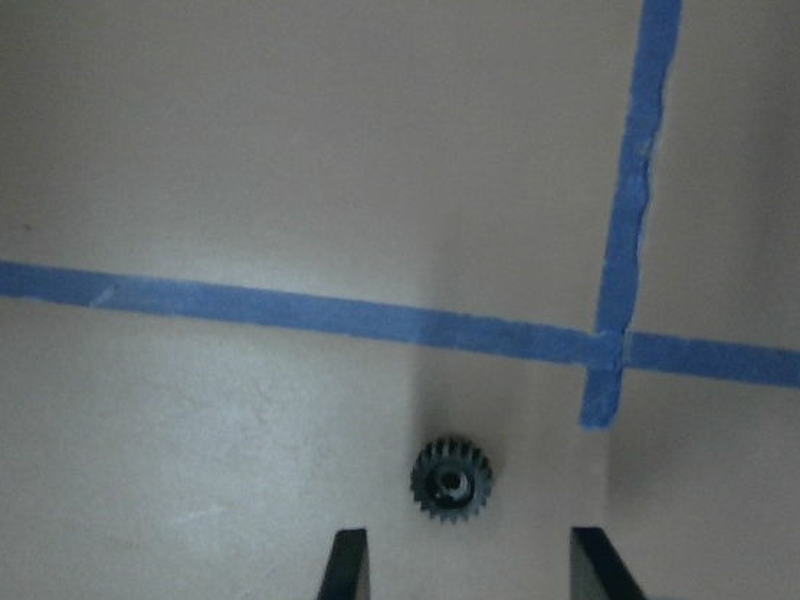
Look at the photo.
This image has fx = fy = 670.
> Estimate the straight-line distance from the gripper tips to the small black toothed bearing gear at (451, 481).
2.8 cm.
